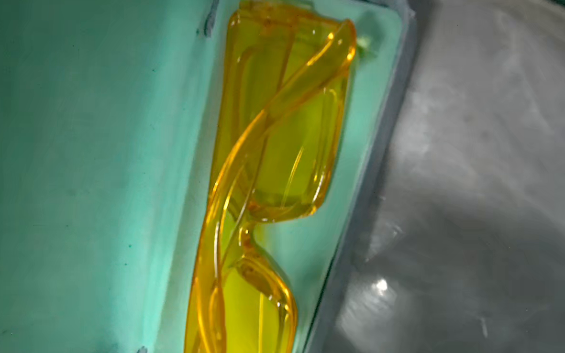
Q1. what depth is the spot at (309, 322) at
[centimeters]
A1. roughly 11 centimeters

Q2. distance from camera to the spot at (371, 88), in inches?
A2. roughly 4 inches

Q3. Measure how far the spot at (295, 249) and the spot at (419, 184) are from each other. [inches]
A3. roughly 2 inches

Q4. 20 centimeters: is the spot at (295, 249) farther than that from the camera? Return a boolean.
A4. false

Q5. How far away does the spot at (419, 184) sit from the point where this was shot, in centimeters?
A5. roughly 9 centimeters

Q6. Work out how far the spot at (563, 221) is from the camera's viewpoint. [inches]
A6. roughly 3 inches

